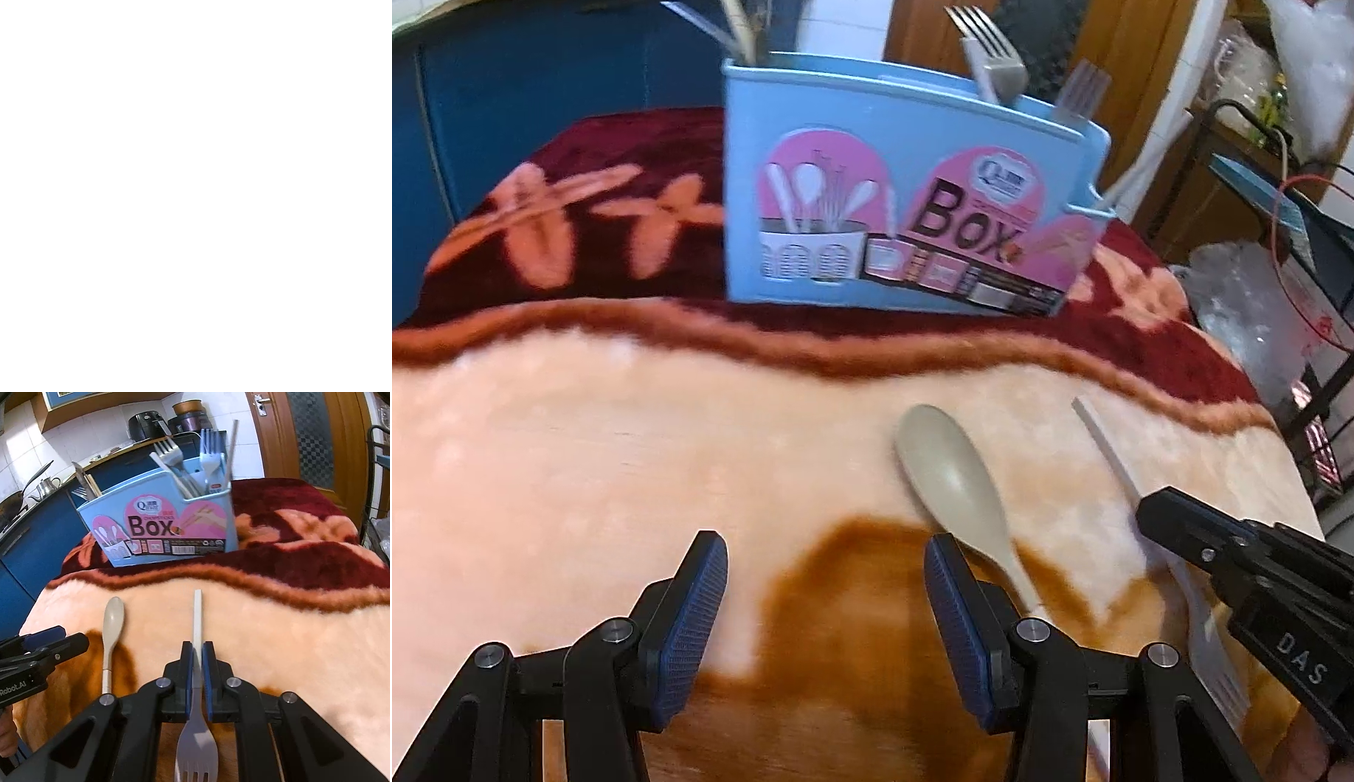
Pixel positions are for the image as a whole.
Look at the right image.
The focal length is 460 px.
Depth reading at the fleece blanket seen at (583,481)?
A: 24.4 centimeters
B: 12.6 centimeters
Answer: B: 12.6 centimeters
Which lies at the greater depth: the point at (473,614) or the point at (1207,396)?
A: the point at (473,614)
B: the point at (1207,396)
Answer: B: the point at (1207,396)
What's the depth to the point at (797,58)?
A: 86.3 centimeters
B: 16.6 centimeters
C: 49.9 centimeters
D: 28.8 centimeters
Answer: B: 16.6 centimeters
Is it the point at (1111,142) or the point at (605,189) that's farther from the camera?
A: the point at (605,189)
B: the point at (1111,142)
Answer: B: the point at (1111,142)
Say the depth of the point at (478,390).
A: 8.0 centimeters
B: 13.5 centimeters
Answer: B: 13.5 centimeters
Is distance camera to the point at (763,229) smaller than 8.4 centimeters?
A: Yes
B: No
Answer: B: No
